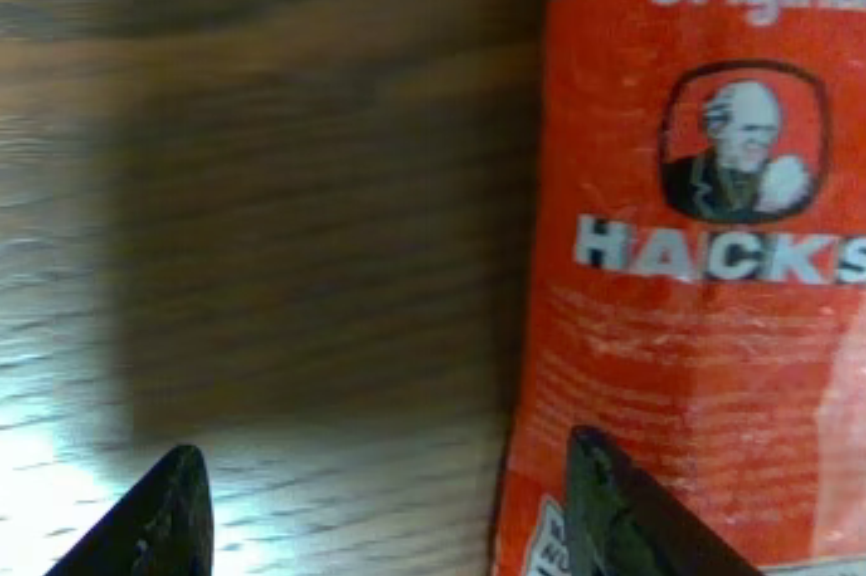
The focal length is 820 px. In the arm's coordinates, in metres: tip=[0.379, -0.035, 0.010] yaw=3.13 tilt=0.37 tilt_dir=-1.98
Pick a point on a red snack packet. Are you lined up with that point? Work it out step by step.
Red snack packet: at (854, 318)
Where the gripper would land: (345, 444)
Gap right in the image ≈ 0.062 m
Gap up in the image ≈ 0.022 m
Image right, in the arm's axes = (cos(yaw), sin(yaw)) = (cos(3.13), sin(3.13)) = (-1.000, 0.012)
Image up, in the arm's axes = (-sin(yaw), cos(yaw)) = (-0.012, -1.000)
Move = gap right × image right + gap up × image up = 0.062 × (-1.000, 0.012) + 0.022 × (-0.012, -1.000) = (-0.062, -0.021) m
Goal = tip + move = (0.379, -0.035) + (-0.062, -0.021) = (0.317, -0.056) m
Distance to move = √((-0.062)² + (-0.021)²) = 0.065 m
Lined up (within 0.02 m)? 0.065 ≥ 0.02, so no
